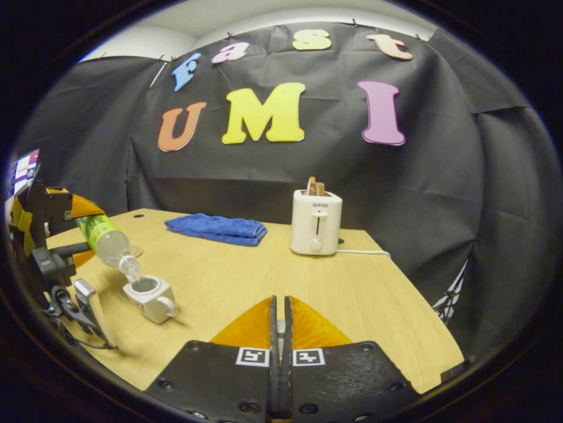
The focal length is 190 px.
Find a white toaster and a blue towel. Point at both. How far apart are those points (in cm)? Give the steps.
White toaster: at (317, 209), depth: about 45.0 cm
Blue towel: at (233, 231), depth: about 57.1 cm
Difference in the image plane: about 25.1 cm
Depth difference = 57.1 - 45.0 = 12.1 cm
Distance = sqrt(difference in the image plane^2 + depth difference^2) = sqrt(25.1^2 + 12.1^2) = 27.9 cm
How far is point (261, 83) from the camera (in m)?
0.621
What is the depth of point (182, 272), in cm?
34.3
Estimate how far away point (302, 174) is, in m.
0.674
